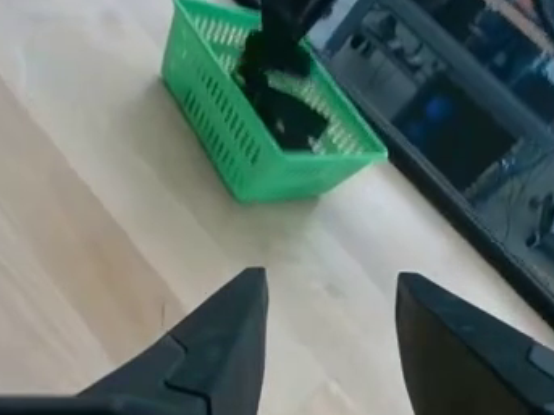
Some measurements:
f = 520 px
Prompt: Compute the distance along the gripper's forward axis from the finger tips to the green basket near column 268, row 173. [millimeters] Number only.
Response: 207

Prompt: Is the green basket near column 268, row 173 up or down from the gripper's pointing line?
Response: down

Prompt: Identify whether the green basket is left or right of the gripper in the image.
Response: left

